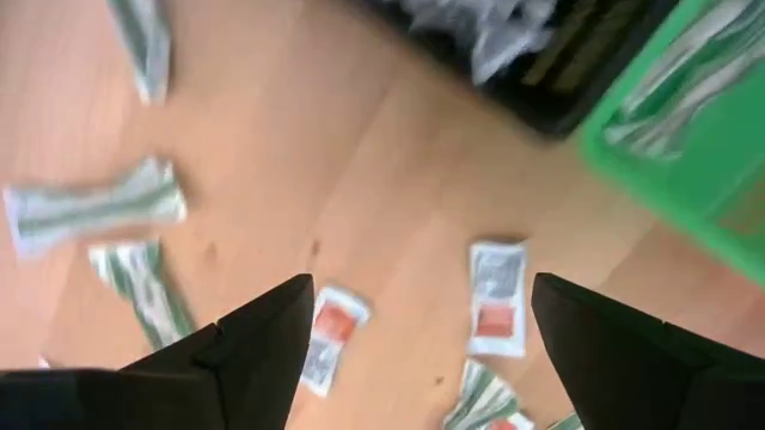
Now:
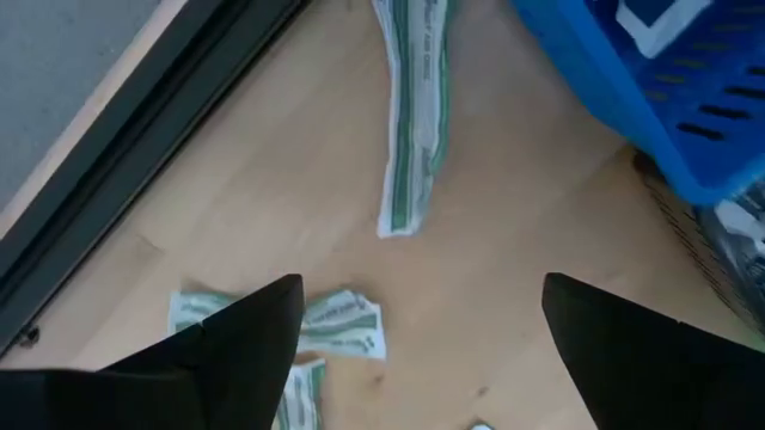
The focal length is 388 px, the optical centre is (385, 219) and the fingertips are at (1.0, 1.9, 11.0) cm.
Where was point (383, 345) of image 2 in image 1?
[183, 207]
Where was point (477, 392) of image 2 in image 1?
[310, 250]
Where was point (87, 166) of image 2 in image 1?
out of view
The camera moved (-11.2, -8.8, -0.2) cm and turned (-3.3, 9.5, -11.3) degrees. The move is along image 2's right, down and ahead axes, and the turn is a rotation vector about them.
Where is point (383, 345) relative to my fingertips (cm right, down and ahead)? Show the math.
Same point in image 1: (183, 207)
Lens distortion: small
Without the rotation = (183, 207) rotated by (3.3, -9.5, 11.3) degrees = (101, 131)
Disparity in x = 101 - 383 = -282 px
Pixels from centre = 101 - 385 = -284 px
Depth = (focal length * move right - pixels from centre * move ahead) / disparity = (388 * (-11.2) - (-284) * (-0.2)) / (-282) = (-4345.6 - 56.8) / (-282) = -4402.4 / (-282) = 15.6 cm
Right of the camera = (x - centre x) * depth / focal length = (383 - 385) * 15.6 / 388 = -0.1 cm
Down from the camera = (y - centre y) * depth / focal length = (345 - 219) * 15.6 / 388 = 5.1 cm
Offset = (right, down, depth) - fingertips = (-0.1, 5.1, 15.6) - (1.0, 1.9, 11.0) = (-1.1, 3.2, 4.6) cm
Would the fingertips close on that exact spot? no
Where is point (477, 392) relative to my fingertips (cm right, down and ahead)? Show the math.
Same point in image 1: (310, 250)
Lens distortion: small
Without the rotation = (310, 250) rotated by (3.3, -9.5, 11.3) degrees = (238, 206)
Disparity in x = 238 - 477 = -239 px
Pixels from centre = 238 - 385 = -147 px
Depth = (focal length * move right - pixels from centre * move ahead) / disparity = (388 * (-11.2) - (-147) * (-0.2)) / (-239) = (-4345.6 - 29.4) / (-239) = -4375 / (-239) = 18.3 cm
Right of the camera = (x - centre x) * depth / focal length = (477 - 385) * 18.3 / 388 = 4.3 cm
Down from the camera = (y - centre y) * depth / focal length = (392 - 219) * 18.3 / 388 = 8.2 cm
Offset = (right, down, depth) - fingertips = (4.3, 8.2, 18.3) - (1.0, 1.9, 11.0) = (3.3, 6.3, 7.3) cm
Would the fingertips close on that exact spot? no
